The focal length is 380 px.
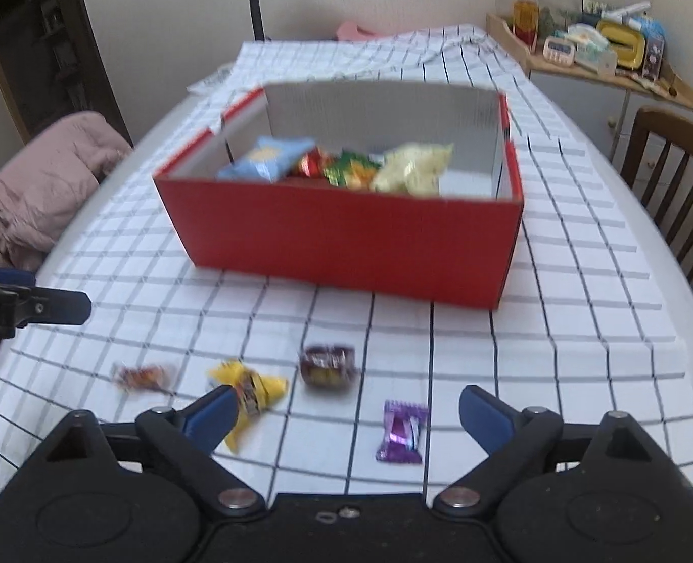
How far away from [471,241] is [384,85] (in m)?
0.242

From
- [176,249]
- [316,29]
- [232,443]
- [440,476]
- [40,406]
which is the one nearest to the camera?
[440,476]

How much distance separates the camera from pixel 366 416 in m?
0.241

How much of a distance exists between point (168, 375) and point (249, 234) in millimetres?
133

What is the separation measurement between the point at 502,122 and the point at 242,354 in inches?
12.00

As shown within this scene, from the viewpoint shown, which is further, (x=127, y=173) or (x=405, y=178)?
(x=127, y=173)

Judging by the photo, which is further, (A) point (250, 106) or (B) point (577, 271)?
(A) point (250, 106)

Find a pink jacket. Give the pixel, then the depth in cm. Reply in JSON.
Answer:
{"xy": [50, 184], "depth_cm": 78.5}

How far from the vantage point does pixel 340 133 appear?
0.434m

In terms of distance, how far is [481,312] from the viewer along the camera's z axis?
0.288m

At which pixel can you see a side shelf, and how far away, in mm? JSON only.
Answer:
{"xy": [570, 69], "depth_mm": 689}

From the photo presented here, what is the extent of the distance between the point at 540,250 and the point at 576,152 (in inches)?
9.52

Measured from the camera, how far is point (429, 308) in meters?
0.297

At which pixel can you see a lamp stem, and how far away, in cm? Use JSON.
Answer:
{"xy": [256, 2], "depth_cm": 75.8}

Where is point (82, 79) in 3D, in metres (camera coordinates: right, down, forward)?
(-2.151, -1.686, 2.171)

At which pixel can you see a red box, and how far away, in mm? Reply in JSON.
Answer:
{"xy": [349, 240], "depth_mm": 269}

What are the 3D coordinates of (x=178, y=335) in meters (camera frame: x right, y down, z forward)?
(-0.146, 0.046, 0.302)

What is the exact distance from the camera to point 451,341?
10.79 inches

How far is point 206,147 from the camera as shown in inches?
13.14

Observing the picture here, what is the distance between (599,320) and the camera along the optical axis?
26.8 centimetres

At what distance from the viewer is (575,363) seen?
24.5 cm
